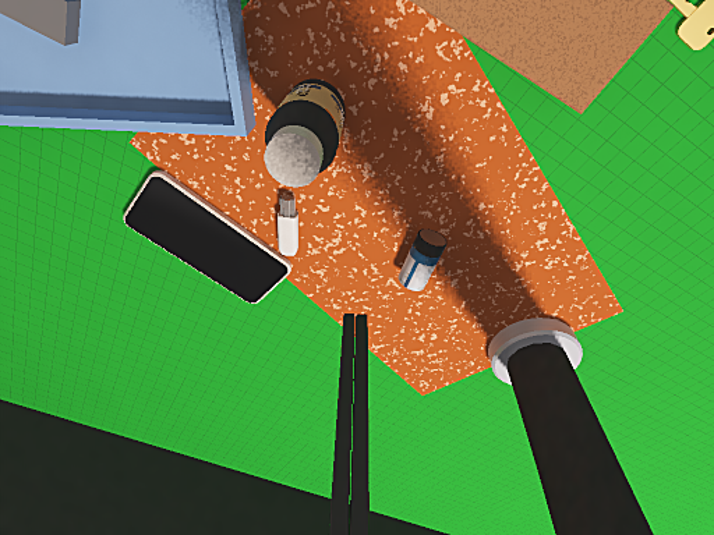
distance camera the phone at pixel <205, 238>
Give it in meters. 0.348 meters
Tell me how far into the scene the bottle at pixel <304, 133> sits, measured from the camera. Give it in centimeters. 20.6 centimeters
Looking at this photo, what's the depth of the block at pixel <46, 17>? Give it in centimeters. 24.3 centimeters
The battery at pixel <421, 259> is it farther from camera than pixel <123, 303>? nope
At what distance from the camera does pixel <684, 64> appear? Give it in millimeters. 256 millimeters
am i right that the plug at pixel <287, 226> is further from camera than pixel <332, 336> nope
